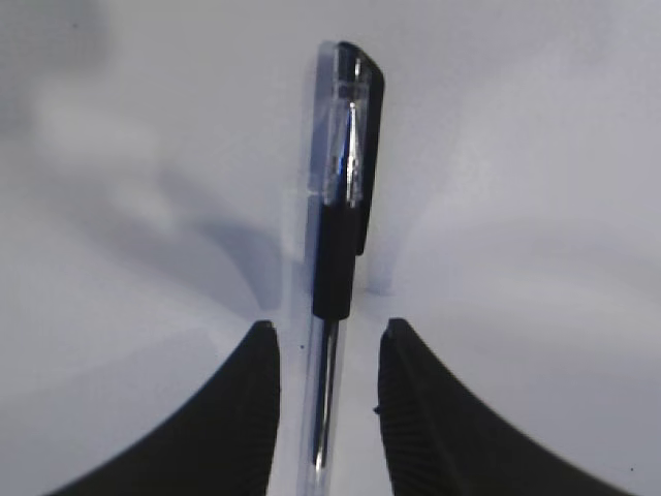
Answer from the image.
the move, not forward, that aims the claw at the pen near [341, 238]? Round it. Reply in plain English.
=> Approximately 0 cm to the right and 2 cm up.
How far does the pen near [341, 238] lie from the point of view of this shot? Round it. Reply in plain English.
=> Roughly 13 cm.
